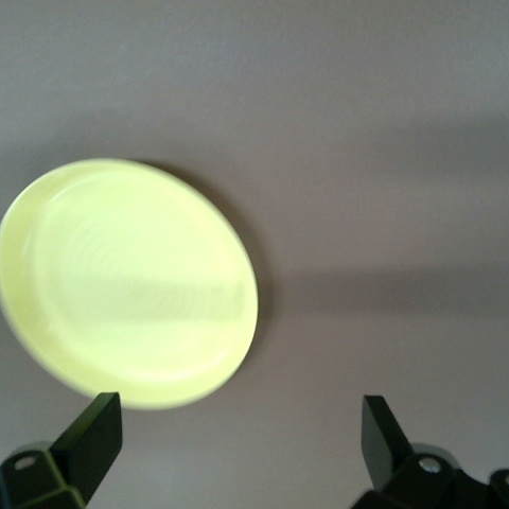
From this photo, how wide is the yellow plate? No need to be exact.
Looks like 0.18 metres.
